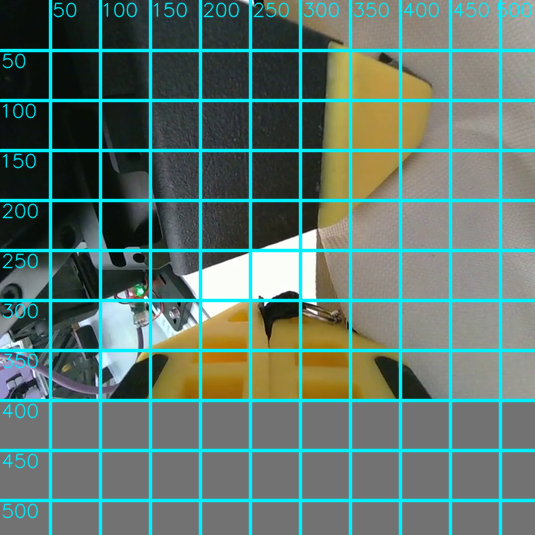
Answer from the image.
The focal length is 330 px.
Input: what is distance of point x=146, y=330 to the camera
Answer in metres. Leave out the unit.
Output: 0.47
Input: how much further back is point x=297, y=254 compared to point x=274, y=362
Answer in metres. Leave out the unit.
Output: 0.16
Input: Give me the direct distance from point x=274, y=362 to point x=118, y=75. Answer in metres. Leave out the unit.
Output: 0.06
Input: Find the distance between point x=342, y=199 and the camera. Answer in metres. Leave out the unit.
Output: 0.07
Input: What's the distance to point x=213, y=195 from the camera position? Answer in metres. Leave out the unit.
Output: 0.06
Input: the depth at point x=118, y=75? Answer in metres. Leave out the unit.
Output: 0.06
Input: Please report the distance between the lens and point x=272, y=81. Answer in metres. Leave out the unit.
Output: 0.06
